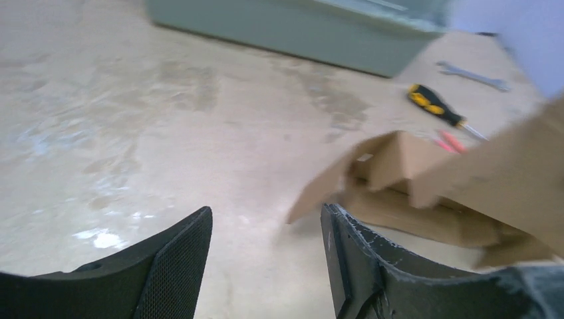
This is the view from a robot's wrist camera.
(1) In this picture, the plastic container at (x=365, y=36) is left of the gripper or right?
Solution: Relative to my fingers, the plastic container is on my right.
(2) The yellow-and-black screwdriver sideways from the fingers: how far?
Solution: Seen from the wrist camera, the yellow-and-black screwdriver is offset from the fingertips by 22.8 cm right.
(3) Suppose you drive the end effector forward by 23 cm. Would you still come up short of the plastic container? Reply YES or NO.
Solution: YES
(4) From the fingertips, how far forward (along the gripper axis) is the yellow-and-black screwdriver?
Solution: Depth-wise, along the approach, the yellow-and-black screwdriver lies in front of the fingers by 29.6 cm.
